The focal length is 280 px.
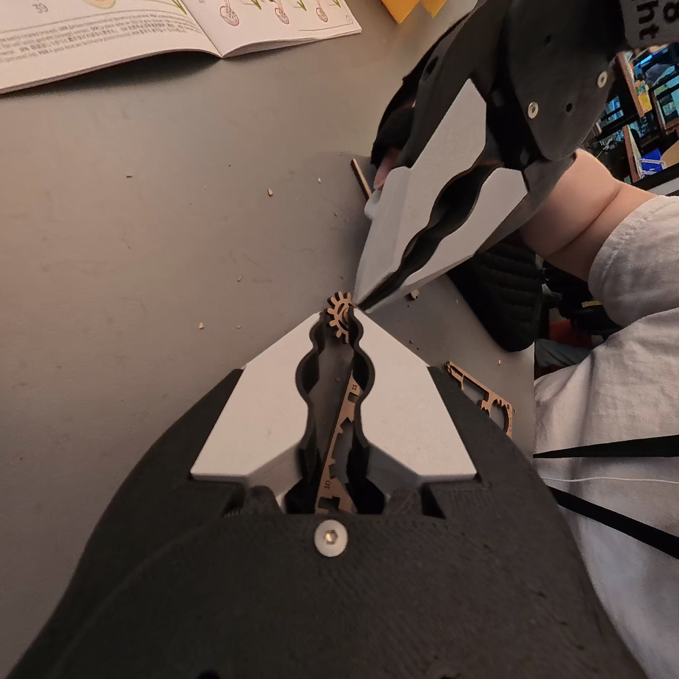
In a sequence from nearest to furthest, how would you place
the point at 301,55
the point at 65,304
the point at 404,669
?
the point at 404,669
the point at 65,304
the point at 301,55

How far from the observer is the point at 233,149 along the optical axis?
147 mm

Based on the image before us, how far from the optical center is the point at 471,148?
0.127 metres

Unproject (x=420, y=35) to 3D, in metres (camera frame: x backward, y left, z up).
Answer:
(-0.297, -0.084, 0.317)

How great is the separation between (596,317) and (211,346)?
1854 millimetres

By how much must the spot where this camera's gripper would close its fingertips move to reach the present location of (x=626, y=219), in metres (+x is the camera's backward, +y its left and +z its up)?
(-0.133, -0.288, 0.106)

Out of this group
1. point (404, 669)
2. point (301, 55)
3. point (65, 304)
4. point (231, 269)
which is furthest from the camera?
point (301, 55)

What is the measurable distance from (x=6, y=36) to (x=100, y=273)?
0.086 m

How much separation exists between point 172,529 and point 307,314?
0.113 meters

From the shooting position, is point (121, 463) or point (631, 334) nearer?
point (121, 463)

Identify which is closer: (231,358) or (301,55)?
(231,358)

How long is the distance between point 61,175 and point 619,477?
1.279ft

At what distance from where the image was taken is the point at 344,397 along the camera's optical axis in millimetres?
154

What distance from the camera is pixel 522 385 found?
0.937 feet

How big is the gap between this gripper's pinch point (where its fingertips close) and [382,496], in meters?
0.102

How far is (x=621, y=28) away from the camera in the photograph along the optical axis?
0.125 m

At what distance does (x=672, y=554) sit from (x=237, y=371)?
293 millimetres

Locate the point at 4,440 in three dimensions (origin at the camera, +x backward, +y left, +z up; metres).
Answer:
(-0.084, 0.099, -0.030)

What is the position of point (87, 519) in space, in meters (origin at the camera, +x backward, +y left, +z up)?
(-0.091, 0.081, -0.058)

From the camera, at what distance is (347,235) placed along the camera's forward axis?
183 millimetres

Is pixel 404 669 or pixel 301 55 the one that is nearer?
pixel 404 669

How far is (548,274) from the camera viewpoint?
119.1 cm

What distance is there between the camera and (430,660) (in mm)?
38

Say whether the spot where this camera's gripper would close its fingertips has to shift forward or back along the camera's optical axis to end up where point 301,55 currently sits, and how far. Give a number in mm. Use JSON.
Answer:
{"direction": "forward", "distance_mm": 36}

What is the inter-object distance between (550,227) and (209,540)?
1.315ft

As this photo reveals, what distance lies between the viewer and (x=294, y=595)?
44 mm

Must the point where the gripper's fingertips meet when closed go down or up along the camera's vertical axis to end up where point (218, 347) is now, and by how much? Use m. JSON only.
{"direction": "down", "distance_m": 0.018}
